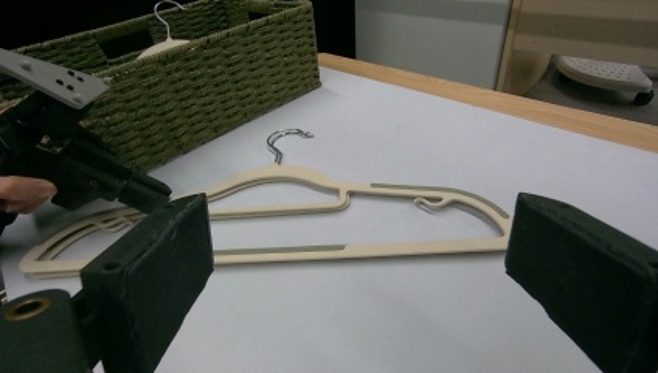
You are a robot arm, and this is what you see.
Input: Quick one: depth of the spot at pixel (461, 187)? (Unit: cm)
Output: 31.7
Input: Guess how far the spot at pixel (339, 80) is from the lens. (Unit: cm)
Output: 54.5
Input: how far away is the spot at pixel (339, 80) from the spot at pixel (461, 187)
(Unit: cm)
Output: 30.6
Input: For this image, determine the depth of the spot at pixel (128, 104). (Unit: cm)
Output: 35.8
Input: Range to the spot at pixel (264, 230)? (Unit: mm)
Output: 304
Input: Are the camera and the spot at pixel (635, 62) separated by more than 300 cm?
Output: No
